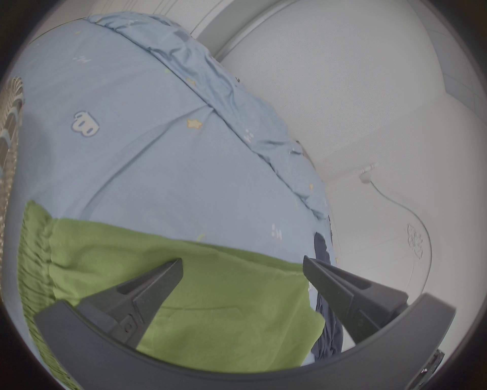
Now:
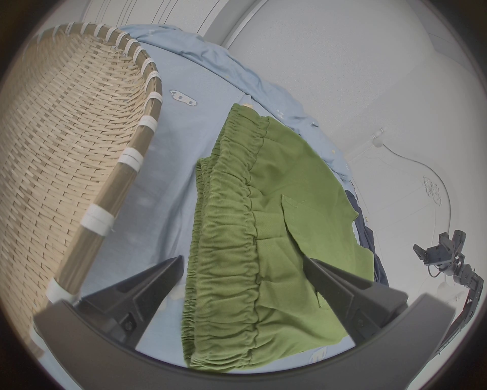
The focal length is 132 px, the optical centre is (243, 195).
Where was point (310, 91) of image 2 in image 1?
[305, 113]
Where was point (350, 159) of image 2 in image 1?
[332, 190]
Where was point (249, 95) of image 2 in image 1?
[211, 108]
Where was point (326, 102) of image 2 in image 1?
[319, 127]
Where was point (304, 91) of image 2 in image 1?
[298, 111]
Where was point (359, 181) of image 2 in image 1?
[337, 216]
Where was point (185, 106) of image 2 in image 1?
[78, 139]
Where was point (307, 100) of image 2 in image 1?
[300, 122]
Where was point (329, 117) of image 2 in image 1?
[319, 143]
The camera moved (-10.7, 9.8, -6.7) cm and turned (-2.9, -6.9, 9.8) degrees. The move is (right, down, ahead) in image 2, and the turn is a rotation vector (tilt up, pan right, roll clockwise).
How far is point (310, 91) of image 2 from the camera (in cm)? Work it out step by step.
In image 1: (305, 113)
Lens distortion: too large to triangulate
Depth by eye ≈ 106.8 cm
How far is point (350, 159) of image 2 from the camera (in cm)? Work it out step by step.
In image 1: (332, 190)
Lens distortion: too large to triangulate
Depth by eye ≈ 100.1 cm
